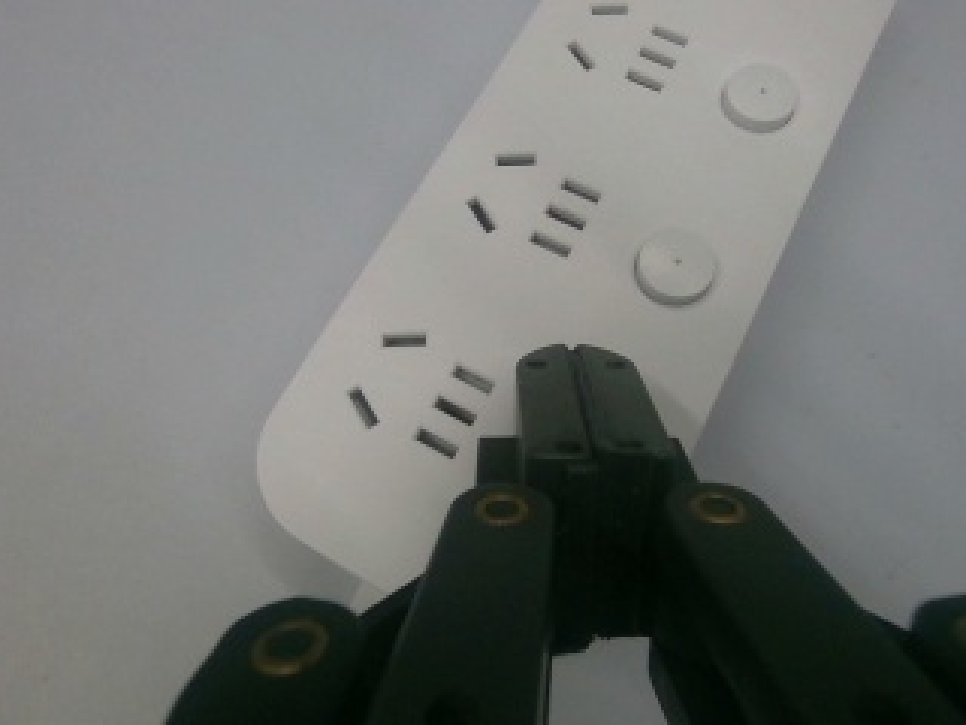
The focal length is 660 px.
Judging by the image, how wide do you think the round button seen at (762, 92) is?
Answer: Somewhere near 1.5 cm.
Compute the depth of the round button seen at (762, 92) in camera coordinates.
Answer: Estimated at 12.8 cm.
